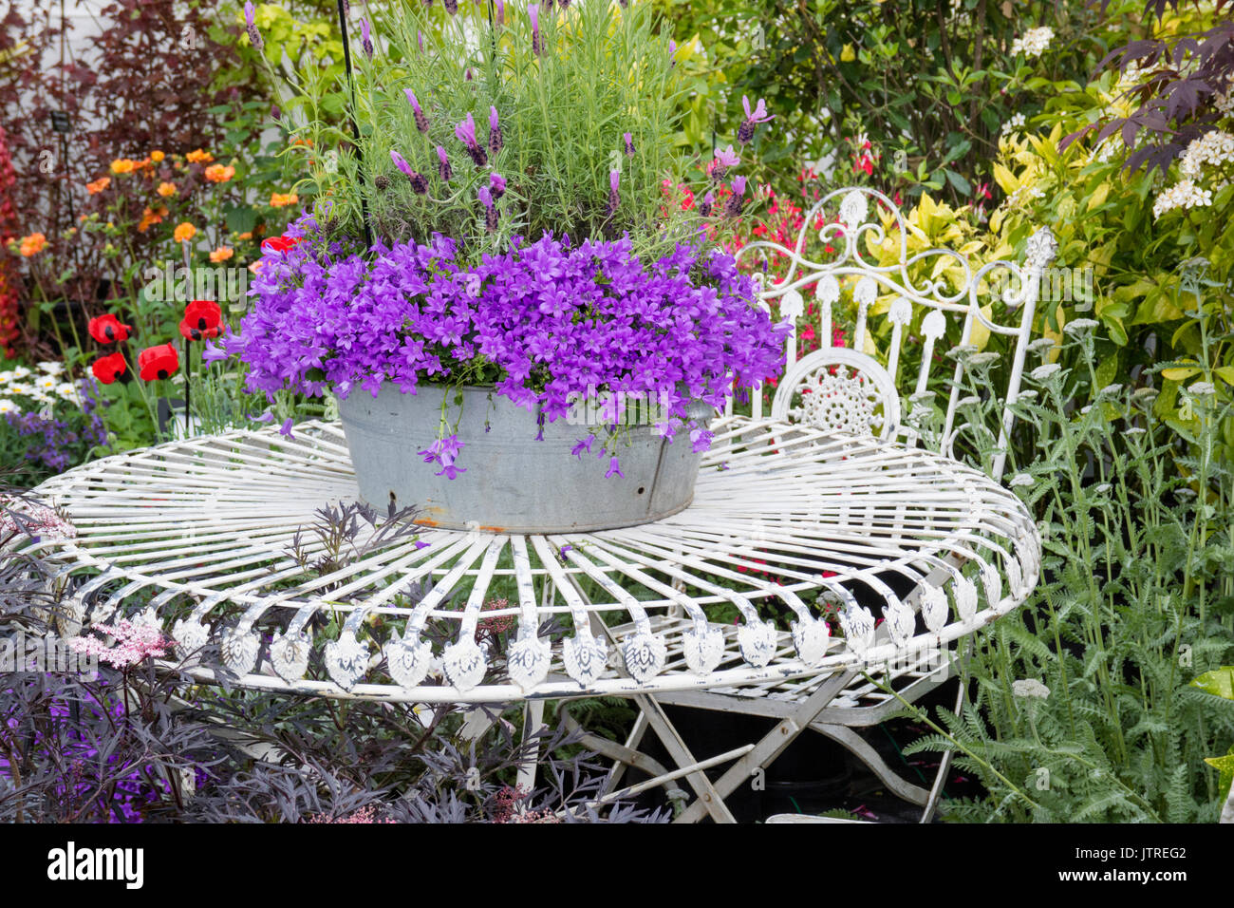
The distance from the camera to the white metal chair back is 7.8ft.
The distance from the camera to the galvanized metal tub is 5.4ft.
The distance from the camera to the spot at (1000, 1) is 10.5ft.
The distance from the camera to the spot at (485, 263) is 5.2ft.
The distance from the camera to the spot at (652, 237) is 5.6ft.
